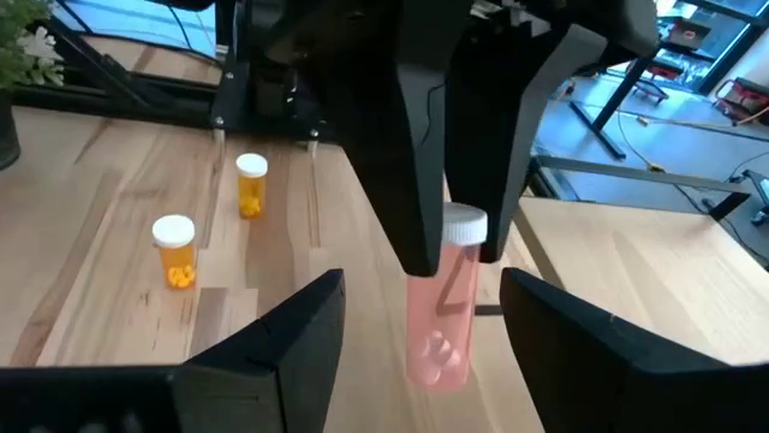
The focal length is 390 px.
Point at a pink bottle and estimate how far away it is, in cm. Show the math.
Pixel: (443, 315)
Edges: (407, 292), (475, 301)
Size in the image = sqrt((475 - 407)**2 + (301 - 292)**2) = 69 px
True size ~ 2.2 cm
Distance = focal length * true size / size in the image = 390 * 2.2 / 69 = 12.4 cm
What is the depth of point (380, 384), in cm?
29.9
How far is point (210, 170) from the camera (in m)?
0.409
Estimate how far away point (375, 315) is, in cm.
34.1
